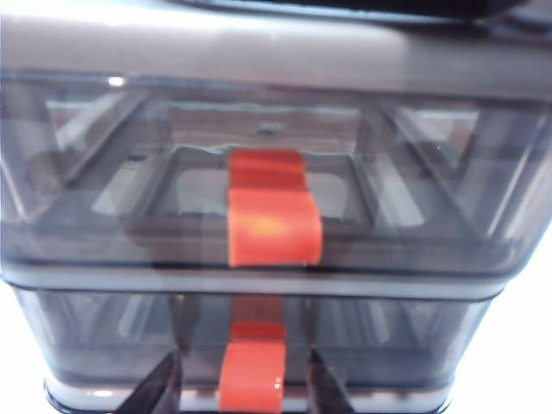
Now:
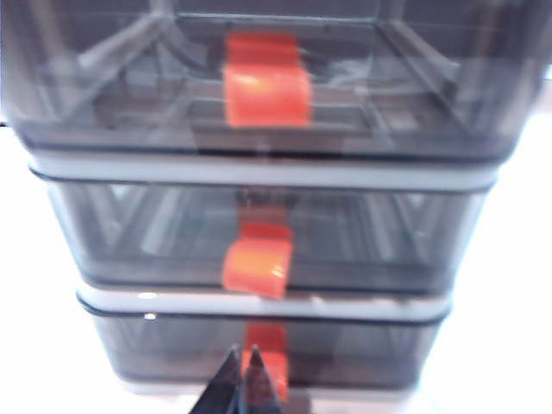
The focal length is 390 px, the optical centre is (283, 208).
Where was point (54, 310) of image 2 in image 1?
[28, 379]
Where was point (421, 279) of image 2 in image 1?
[421, 369]
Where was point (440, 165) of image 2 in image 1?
[448, 278]
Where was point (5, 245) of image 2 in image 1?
out of view
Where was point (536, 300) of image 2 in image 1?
[526, 355]
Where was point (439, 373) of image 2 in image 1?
out of view
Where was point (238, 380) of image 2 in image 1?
on the gripper
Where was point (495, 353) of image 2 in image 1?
out of view
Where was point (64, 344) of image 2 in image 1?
out of view
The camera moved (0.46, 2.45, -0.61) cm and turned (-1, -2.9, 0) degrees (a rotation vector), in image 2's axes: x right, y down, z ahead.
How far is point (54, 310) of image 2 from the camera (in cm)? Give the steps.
Match in image 1: (28, 379)
Lens distortion: small
Corrected for the turn = (28, 379) rotated by (1, 2.9, 0) degrees = (57, 366)
Shift in y = 366 - 310 = 56 px
Pixels from centre = 366 - 208 = 158 px
Depth = (focal length * move down - pixels from centre * move ahead) / shift = (390 * 2.45 - 158 * (-0.61)) / 56 = (955.5 - (-96.38)) / 56 = 1051.88 / 56 = 18.8 cm
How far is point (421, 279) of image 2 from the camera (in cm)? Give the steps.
Match in image 1: (421, 369)
Lens distortion: small
Corrected for the turn = (421, 369) rotated by (1, 2.9, 0) degrees = (443, 364)
Shift in y = 364 - 279 = 85 px
Pixels from centre = 364 - 208 = 156 px
Depth = (focal length * move down - pixels from centre * move ahead) / shift = (390 * 2.45 - 156 * (-0.61)) / 85 = (955.5 - (-95.16)) / 85 = 1050.66 / 85 = 12.4 cm
